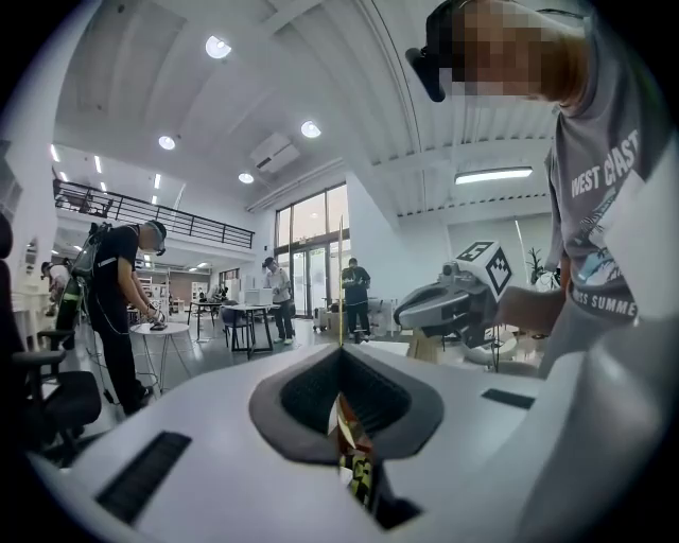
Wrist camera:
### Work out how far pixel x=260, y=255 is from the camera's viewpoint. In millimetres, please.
6127 millimetres.

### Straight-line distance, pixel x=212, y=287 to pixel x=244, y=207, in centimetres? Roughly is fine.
447 centimetres.

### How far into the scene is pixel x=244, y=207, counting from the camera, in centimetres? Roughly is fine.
604 centimetres.

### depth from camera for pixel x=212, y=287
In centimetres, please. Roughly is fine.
302 centimetres.

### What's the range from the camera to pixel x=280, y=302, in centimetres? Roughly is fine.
278 centimetres.

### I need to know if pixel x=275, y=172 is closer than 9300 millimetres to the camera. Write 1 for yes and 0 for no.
1

